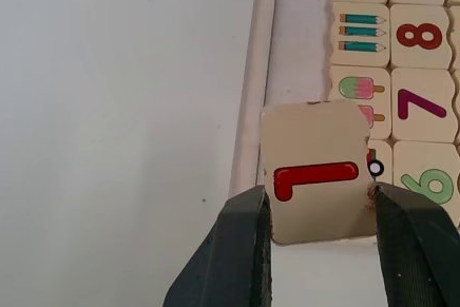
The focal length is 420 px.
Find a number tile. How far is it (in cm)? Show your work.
Location: (424, 117)
Endpoints: (393, 104), (452, 104)
Span in pixels = 452 - 393 = 59 px
Actual span ≈ 2.6 cm
Distance = focal length * actual span / span in pixels = 420 * 2.6 / 59 = 18.5 cm
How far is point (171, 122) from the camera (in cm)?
18.5
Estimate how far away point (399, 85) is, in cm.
18.6
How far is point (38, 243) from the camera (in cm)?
16.7
